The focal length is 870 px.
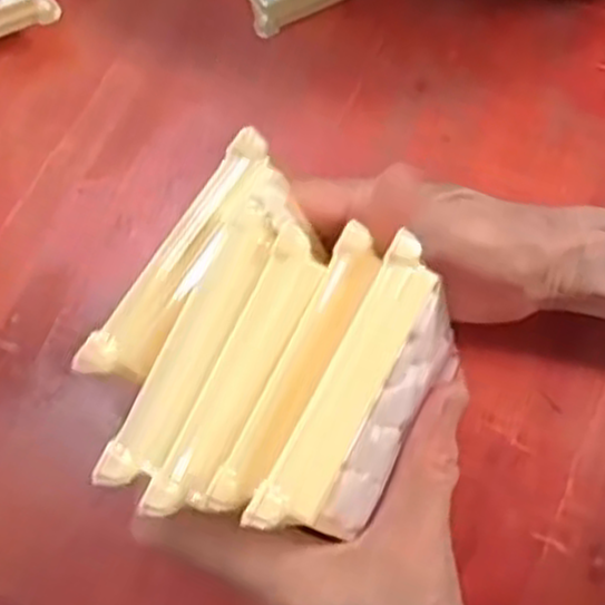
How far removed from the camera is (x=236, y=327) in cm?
22.5

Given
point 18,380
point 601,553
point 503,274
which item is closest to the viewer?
point 503,274

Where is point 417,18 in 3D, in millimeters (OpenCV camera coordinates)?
(58, -144, 429)

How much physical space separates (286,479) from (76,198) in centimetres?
23.6

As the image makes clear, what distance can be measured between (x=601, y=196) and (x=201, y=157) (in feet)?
0.61

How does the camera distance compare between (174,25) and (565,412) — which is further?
(174,25)

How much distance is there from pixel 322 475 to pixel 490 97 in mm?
256

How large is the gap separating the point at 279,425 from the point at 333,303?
0.03m

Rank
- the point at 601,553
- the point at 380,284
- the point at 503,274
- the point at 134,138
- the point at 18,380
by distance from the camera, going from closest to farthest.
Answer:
1. the point at 380,284
2. the point at 503,274
3. the point at 601,553
4. the point at 18,380
5. the point at 134,138

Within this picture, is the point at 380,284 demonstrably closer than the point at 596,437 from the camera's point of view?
Yes

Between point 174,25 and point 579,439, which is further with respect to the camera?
point 174,25

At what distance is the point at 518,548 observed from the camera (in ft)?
1.10

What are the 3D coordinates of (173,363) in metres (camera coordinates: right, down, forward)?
(-0.033, 0.015, 0.225)

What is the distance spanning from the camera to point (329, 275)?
22.5 cm

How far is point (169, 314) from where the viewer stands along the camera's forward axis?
237mm

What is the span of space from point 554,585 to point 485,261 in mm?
133

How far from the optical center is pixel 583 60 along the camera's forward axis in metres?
0.41

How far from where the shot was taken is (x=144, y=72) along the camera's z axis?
1.399 feet

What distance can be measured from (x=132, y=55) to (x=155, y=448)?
0.27 metres

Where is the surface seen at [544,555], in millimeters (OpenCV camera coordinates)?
(92, 96, 333)

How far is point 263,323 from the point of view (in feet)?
0.74

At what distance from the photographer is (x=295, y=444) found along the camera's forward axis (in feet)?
0.68

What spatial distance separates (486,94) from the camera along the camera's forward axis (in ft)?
1.34
